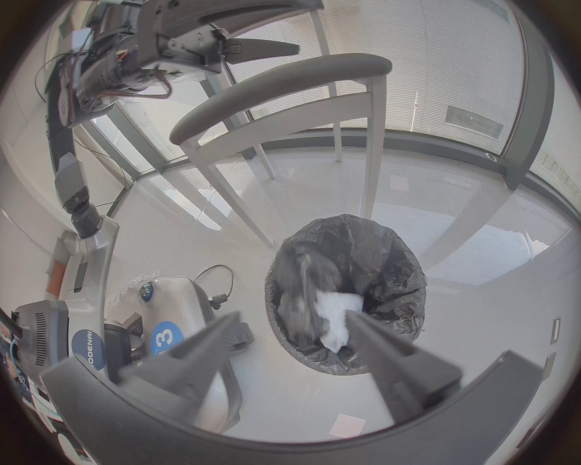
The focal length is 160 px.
The spot at pixel (180, 296) is at a depth of 27.6 cm.
The distance from the camera to the spot at pixel (329, 230) comes out to 24.5 cm.
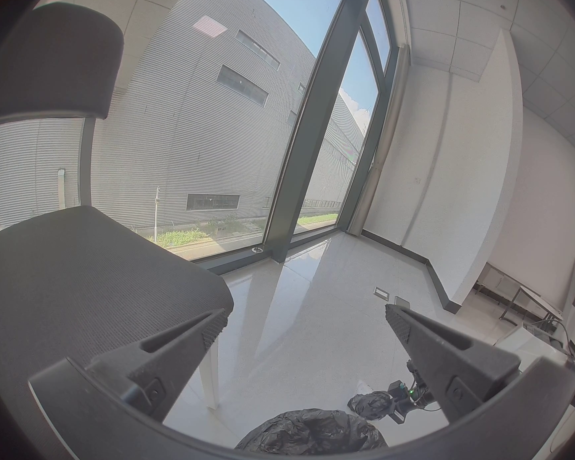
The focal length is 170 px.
The spot at pixel (264, 262) is at a depth of 106.1 cm.
The distance from the camera to the spot at pixel (346, 232) comes out to 227.9 cm.
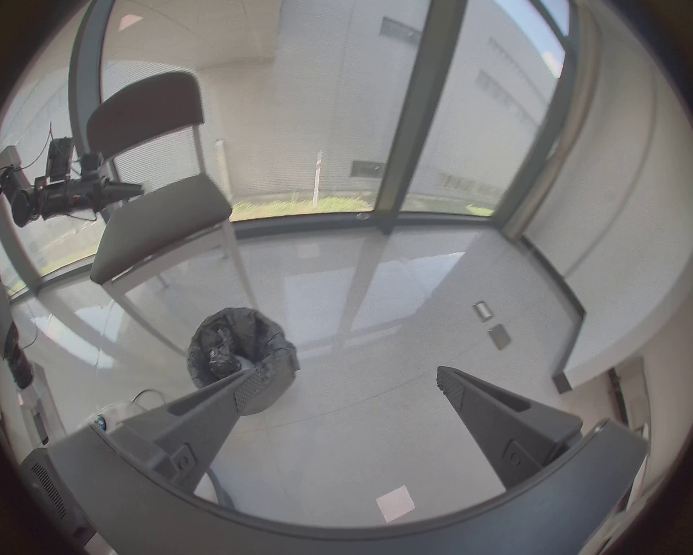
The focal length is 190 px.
The spot at pixel (441, 358) is at a depth of 67.5 cm.
The distance from the camera to the spot at pixel (254, 267) comes out to 82.0 cm.
